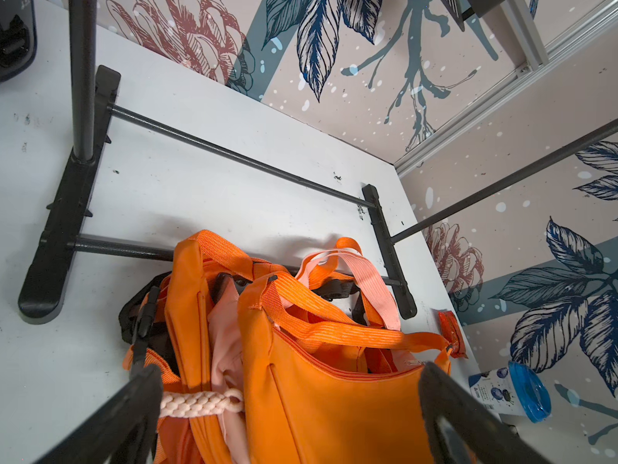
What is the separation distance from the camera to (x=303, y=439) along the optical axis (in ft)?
0.654

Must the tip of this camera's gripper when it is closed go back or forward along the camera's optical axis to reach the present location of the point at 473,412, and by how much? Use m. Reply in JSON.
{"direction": "back", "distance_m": 0.022}

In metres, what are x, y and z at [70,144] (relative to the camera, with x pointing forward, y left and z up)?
(0.283, 0.282, 0.096)

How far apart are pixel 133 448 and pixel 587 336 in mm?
814

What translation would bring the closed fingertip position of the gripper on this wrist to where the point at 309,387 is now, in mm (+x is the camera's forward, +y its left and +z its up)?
(132, -7, -77)

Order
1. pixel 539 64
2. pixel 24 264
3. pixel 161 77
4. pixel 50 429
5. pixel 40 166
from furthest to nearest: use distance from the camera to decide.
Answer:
pixel 539 64 > pixel 161 77 > pixel 40 166 > pixel 24 264 > pixel 50 429

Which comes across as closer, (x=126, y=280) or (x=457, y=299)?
(x=126, y=280)

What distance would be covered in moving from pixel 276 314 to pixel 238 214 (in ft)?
0.659

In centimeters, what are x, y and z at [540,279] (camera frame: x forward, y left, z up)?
(64.9, -53.3, -10.2)

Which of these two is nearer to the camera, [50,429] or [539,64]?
[50,429]

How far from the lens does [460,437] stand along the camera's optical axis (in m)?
0.078

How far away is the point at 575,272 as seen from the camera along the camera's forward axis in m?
0.604

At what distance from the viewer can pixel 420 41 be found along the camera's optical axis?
599mm

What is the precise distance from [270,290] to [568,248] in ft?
2.316

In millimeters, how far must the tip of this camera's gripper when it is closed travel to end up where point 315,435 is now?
152

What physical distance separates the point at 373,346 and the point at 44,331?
334 mm

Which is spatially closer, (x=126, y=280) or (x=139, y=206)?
(x=126, y=280)

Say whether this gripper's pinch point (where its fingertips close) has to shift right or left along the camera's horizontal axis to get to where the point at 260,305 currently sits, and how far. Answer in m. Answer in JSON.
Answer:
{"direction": "left", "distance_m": 0.035}

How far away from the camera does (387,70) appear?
0.641 metres

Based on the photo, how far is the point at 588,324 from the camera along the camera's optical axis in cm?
58.4

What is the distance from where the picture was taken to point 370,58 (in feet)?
1.989

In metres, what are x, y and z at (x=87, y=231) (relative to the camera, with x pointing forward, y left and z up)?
(0.259, 0.237, 0.001)

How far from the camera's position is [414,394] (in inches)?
9.54

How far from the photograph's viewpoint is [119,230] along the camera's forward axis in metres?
0.281

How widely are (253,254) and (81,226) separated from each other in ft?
0.680

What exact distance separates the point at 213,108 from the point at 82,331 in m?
0.388

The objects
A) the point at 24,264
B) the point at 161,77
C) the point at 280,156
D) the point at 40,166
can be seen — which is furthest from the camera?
the point at 280,156
